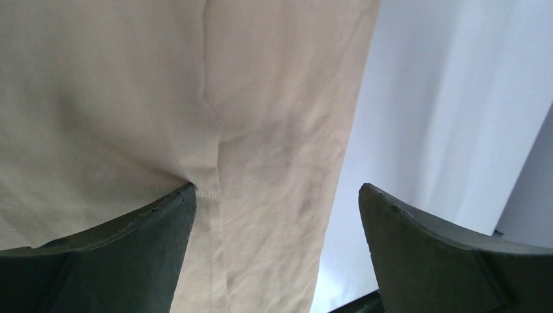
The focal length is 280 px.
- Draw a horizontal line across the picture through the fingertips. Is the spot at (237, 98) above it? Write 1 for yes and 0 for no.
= 1
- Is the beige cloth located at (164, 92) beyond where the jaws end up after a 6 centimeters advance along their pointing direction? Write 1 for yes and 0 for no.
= 0
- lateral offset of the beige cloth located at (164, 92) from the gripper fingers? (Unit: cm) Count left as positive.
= +5.2
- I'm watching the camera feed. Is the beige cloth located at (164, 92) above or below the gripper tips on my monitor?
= above
